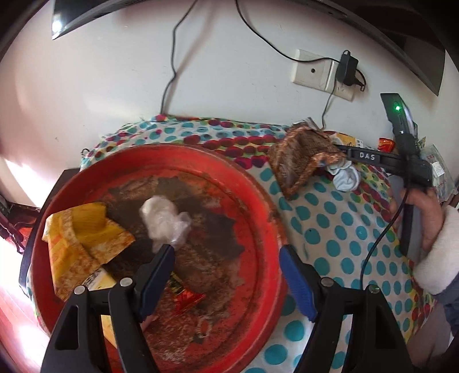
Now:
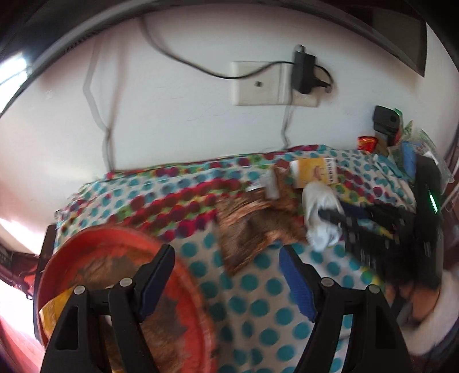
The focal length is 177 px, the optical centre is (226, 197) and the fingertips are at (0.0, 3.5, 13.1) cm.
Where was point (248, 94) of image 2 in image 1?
[304, 76]
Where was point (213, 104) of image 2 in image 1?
[275, 76]
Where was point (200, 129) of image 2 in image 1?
[259, 94]
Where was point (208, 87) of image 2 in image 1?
[274, 62]
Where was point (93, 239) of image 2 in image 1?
[140, 158]
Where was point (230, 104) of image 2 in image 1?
[288, 80]
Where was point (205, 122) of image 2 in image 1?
[265, 89]
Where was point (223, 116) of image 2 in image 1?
[281, 89]
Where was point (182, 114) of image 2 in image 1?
[248, 77]
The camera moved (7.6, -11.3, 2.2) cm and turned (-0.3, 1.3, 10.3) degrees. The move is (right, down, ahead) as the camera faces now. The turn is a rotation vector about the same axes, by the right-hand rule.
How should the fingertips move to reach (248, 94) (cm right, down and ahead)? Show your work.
Same point in image 1: (304, 76)
Lens distortion: too large to triangulate
Estimated depth ≈ 28.0 cm
Right of the camera ≈ 4.1 cm
Down from the camera ≈ -18.6 cm
From the fingertips = (right, down, depth) - fingertips = (4.1, -18.6, 28.0) - (0.0, 3.5, 13.1) = (4.1, -22.1, 14.9) cm
Between the fingers? no
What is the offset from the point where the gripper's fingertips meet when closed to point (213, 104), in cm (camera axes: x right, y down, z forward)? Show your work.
Same point in image 1: (275, 76)
Lens distortion: too large to triangulate
Estimated depth ≈ 29.3 cm
Right of the camera ≈ -2.4 cm
Down from the camera ≈ -17.2 cm
From the fingertips = (right, down, depth) - fingertips = (-2.4, -17.2, 29.3) - (0.0, 3.5, 13.1) = (-2.4, -20.7, 16.2) cm
Between the fingers? no
